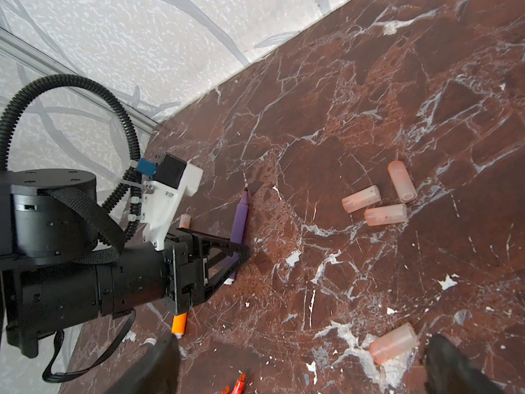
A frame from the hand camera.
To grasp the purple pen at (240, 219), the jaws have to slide left.
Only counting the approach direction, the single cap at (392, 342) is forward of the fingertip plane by 81 millimetres.
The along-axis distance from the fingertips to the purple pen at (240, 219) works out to 264 millimetres.
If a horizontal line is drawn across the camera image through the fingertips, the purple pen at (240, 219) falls above it.
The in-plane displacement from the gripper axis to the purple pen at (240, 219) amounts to 74 millimetres to the left and 129 millimetres down.
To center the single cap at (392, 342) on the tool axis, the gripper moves 73 millimetres to the right and 112 millimetres down.
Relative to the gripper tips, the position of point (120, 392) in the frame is lower.
